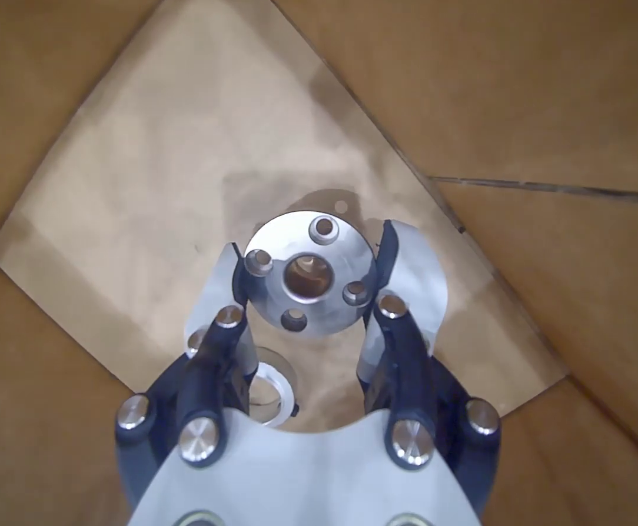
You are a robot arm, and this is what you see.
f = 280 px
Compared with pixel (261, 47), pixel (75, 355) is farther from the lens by 5 cm.
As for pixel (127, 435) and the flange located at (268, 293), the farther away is the flange located at (268, 293).
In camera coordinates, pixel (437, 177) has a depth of 12 cm.
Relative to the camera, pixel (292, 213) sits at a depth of 10 cm.
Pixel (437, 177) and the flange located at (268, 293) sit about 9 cm from each other.
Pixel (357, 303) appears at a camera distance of 11 cm.
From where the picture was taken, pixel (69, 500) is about 12 cm away.
